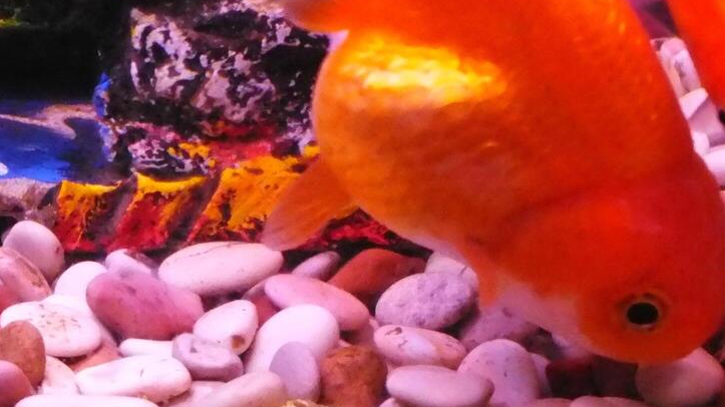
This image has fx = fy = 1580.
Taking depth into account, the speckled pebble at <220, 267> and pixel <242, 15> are 5.4 cm apart.
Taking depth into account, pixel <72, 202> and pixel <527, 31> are 13.5 cm apart.
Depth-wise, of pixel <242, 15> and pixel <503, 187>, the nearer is pixel <503, 187>.
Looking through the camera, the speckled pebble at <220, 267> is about 31.8 cm away.
